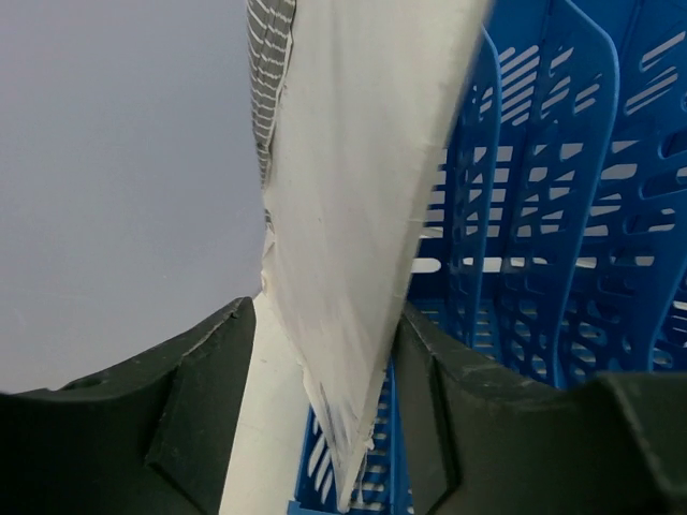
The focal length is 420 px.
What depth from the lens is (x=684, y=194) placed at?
218mm

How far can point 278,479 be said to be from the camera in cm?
36.2

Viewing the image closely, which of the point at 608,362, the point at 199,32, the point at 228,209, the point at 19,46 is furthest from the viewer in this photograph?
the point at 228,209

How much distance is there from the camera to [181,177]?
396 mm

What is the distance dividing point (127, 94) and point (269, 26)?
20.8 centimetres

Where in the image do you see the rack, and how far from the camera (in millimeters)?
(537, 214), 293 millimeters

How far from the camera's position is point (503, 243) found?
1.228ft

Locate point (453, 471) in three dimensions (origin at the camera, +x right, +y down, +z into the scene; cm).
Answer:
(2.0, 3.6, 7.2)

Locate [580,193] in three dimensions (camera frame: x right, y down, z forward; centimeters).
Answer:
(13.4, -3.7, 22.8)

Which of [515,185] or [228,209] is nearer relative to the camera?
[515,185]

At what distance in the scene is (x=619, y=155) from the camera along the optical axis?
0.27 meters

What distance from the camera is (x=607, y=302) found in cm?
29.7

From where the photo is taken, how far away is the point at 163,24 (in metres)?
0.34

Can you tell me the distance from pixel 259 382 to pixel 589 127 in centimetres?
35.8

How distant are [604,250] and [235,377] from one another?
277 mm

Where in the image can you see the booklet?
[353, 161]

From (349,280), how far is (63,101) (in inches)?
10.67

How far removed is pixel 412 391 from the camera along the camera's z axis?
0.11 m

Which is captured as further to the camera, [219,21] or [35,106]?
[219,21]
